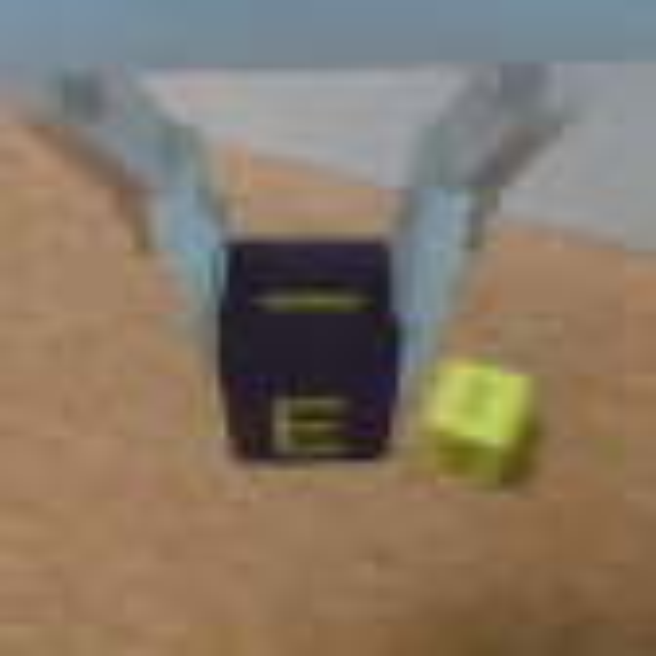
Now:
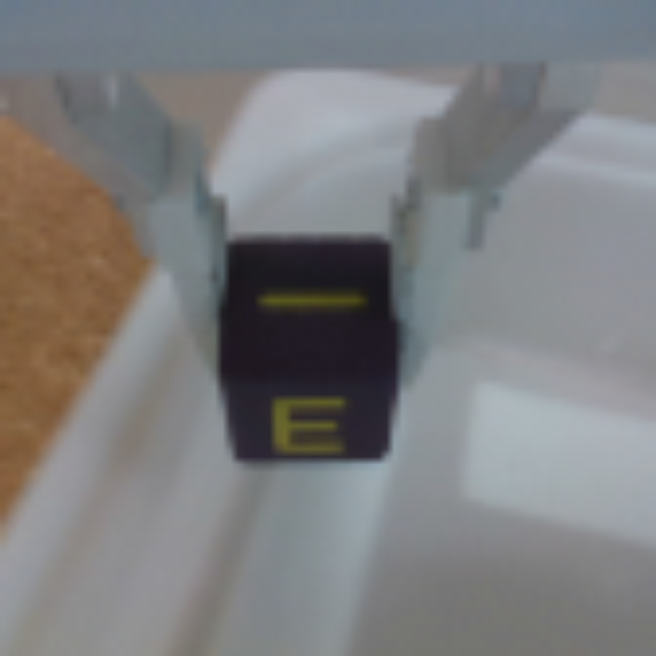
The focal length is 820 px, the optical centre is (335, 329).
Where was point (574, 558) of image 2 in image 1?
out of view
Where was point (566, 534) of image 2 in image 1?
out of view
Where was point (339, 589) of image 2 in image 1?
out of view
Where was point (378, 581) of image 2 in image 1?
out of view
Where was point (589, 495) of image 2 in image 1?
out of view
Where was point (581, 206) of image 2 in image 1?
out of view
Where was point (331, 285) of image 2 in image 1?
moved
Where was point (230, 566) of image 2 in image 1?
out of view
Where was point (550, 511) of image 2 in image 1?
out of view
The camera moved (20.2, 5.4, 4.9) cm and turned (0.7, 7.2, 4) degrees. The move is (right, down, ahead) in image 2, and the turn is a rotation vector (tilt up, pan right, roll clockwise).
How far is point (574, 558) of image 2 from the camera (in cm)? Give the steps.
Same point in image 1: out of view, so can't triangulate
Estimated depth ≈ 26.6 cm
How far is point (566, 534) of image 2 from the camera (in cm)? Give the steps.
Same point in image 1: out of view, so can't triangulate
Estimated depth ≈ 27.1 cm
